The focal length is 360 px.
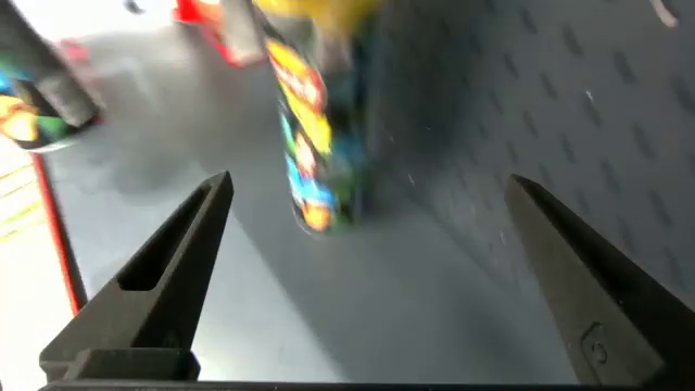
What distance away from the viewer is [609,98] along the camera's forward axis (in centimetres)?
18.7

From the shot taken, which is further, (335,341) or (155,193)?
(155,193)

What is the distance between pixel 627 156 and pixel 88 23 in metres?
0.711

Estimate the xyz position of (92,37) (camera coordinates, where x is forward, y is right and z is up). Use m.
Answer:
(0.552, -0.392, 0.247)

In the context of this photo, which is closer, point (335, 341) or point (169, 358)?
point (169, 358)

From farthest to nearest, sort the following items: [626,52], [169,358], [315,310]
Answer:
[315,310]
[626,52]
[169,358]

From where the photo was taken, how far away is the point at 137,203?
1.166ft

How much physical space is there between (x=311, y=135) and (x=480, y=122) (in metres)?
0.127

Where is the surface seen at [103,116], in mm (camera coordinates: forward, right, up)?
(435, -295, 97)

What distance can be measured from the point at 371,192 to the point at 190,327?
0.279 meters

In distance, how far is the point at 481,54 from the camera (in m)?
0.239

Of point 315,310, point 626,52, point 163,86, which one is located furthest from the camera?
point 163,86

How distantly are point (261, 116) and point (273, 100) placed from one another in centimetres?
3.5

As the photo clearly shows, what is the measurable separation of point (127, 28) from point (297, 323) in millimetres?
552

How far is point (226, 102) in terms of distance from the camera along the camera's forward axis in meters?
0.449

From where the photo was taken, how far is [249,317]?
0.937 feet

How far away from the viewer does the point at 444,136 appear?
30.2 centimetres

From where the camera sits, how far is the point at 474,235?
310 millimetres

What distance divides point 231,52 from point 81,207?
26.8 cm

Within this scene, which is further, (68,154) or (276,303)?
(68,154)

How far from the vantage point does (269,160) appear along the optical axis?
1.277ft

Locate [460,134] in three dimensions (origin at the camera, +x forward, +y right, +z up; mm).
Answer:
(286, 93, 50)

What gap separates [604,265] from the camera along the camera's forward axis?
8.3 cm
